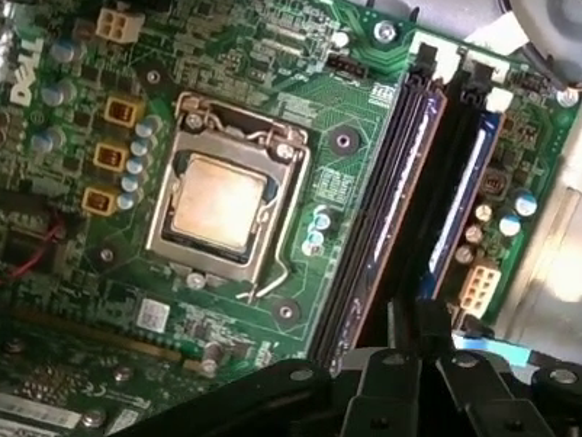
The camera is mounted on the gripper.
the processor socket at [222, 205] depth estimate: 22 cm
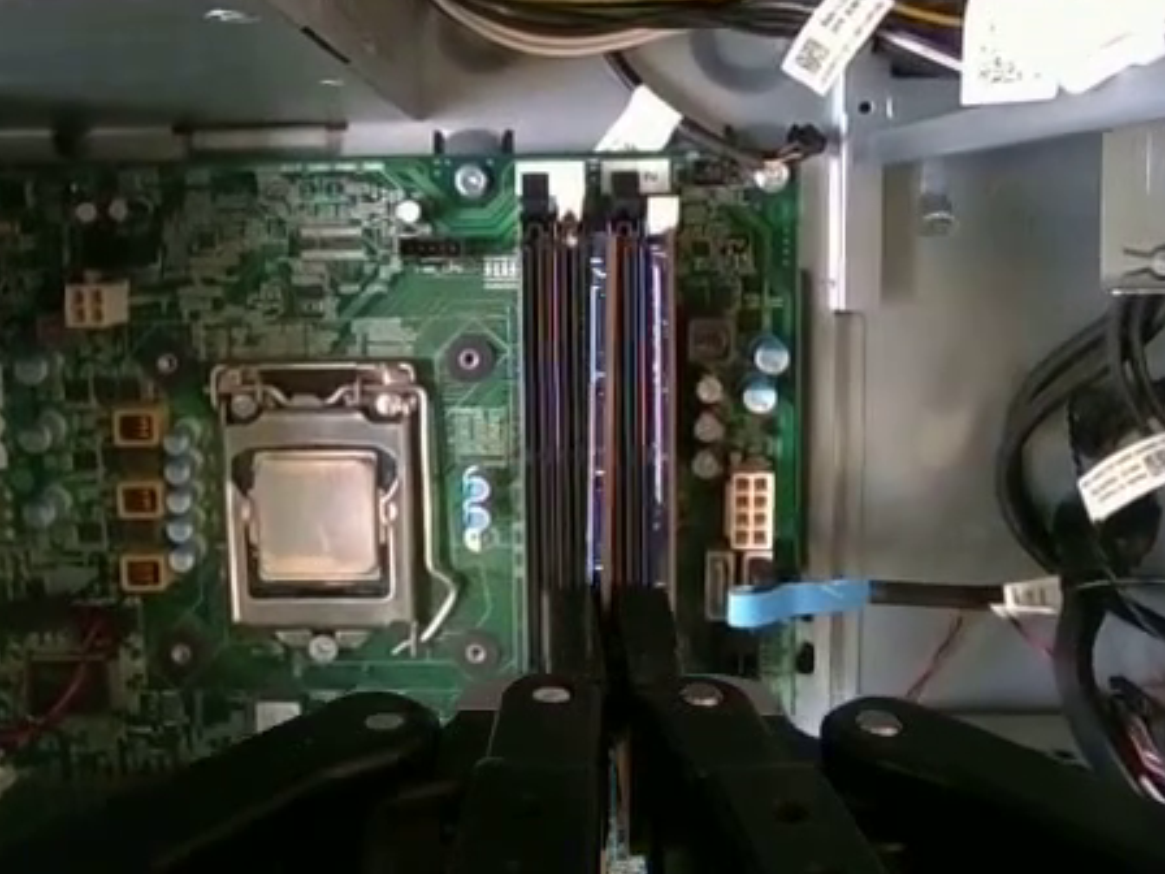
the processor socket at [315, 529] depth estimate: 25 cm
